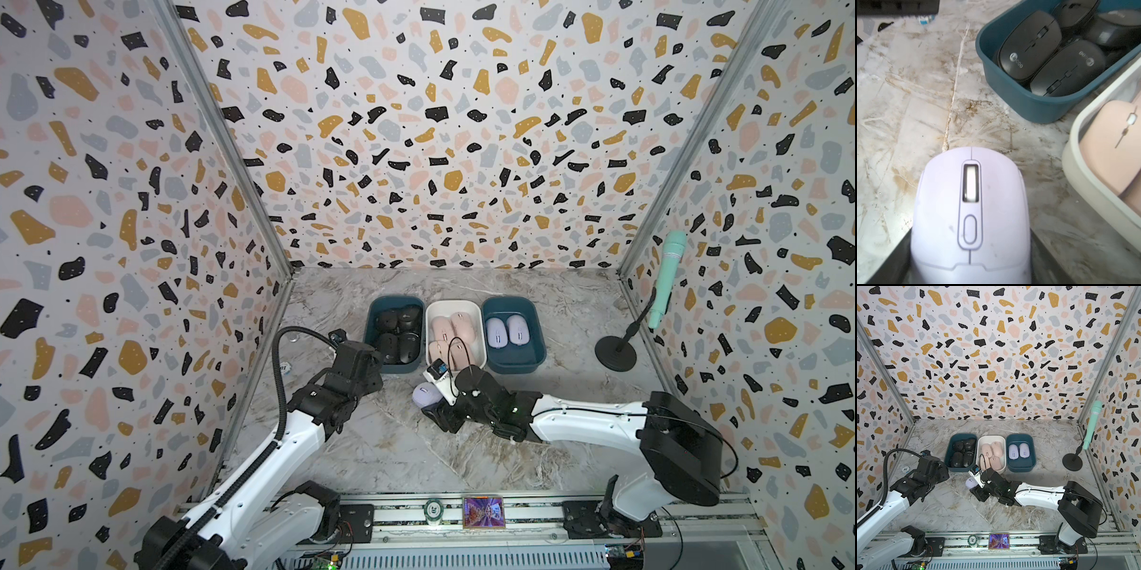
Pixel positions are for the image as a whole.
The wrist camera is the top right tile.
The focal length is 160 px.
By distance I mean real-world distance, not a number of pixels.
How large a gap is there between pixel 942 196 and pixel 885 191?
0.186 m

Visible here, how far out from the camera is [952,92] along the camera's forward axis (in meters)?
0.266

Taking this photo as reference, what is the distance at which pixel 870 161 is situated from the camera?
213 mm

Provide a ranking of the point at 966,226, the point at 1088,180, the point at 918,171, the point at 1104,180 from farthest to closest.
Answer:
the point at 918,171 > the point at 1104,180 > the point at 1088,180 > the point at 966,226

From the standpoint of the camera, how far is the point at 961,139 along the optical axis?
23.0 centimetres

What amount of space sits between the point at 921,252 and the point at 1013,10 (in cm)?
29.4

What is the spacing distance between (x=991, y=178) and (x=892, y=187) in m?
0.194

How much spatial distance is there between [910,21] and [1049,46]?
0.351m

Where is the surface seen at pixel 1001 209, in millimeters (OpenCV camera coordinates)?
(0, 28, 73)

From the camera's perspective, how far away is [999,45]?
26.4 centimetres

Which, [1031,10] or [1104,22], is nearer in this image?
[1104,22]

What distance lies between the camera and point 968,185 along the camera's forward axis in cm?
7.5

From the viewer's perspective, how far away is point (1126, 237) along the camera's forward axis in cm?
17.4

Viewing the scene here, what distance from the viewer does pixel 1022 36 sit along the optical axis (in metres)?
0.206

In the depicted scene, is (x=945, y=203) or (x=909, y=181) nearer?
(x=945, y=203)

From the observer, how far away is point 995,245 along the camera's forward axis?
66mm

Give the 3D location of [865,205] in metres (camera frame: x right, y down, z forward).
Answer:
(-0.183, 0.082, 0.189)

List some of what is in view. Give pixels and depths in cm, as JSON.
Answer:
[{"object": "lavender mouse", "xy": [969, 216], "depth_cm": 6.8}]
